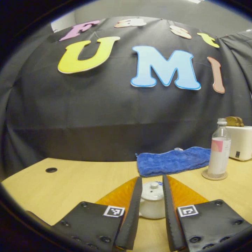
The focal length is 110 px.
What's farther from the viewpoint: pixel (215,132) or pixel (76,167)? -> pixel (76,167)
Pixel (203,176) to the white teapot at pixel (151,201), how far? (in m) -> 0.242 m
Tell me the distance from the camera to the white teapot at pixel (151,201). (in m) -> 0.131 m
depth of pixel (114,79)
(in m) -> 0.476 m
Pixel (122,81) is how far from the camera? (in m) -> 0.477 m
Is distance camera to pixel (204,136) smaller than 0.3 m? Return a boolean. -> false
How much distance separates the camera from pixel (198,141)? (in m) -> 0.495 m
